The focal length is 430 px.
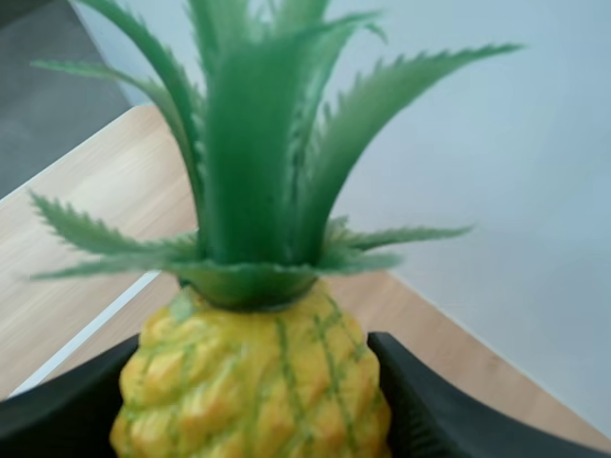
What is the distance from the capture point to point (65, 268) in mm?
467

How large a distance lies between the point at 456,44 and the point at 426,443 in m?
0.203

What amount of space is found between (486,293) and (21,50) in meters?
2.051

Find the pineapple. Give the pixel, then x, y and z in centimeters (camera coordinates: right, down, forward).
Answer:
(254,392), at (-0.9, 3.0, 7.7)

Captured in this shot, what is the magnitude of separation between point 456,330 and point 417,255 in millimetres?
92

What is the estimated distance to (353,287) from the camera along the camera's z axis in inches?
18.13

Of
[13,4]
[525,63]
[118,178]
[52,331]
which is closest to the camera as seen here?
[525,63]

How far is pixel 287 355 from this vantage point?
8.3 cm

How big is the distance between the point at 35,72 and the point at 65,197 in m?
1.485

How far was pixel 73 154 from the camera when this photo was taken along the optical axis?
0.568 m

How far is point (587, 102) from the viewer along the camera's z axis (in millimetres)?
188

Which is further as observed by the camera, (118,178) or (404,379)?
(118,178)

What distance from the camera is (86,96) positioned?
5.224ft

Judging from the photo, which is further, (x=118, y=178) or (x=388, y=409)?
(x=118, y=178)

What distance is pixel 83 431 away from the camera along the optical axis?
0.263 ft

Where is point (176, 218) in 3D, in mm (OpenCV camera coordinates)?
(-153, -12, 513)

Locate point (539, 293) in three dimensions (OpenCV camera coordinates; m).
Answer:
(0.179, 0.049, 0.320)

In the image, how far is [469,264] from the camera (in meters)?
0.362
